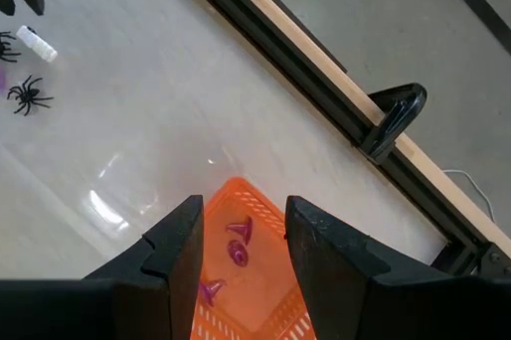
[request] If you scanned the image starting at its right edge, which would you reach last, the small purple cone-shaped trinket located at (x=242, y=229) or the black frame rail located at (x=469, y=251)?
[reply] The small purple cone-shaped trinket
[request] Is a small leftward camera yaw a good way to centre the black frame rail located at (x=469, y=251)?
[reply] No
